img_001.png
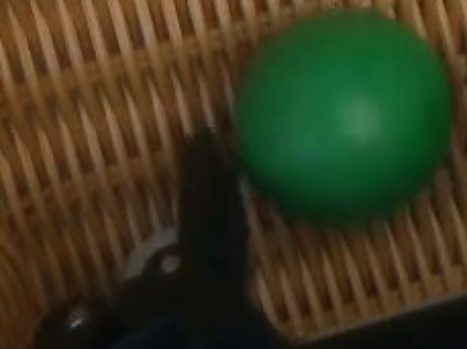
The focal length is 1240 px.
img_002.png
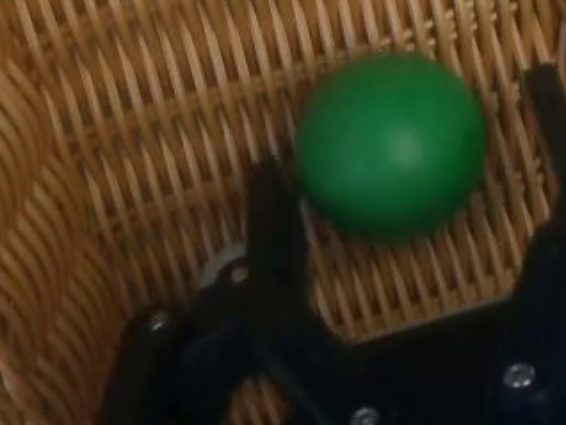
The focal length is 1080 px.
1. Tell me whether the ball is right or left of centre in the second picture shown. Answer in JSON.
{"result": "right"}
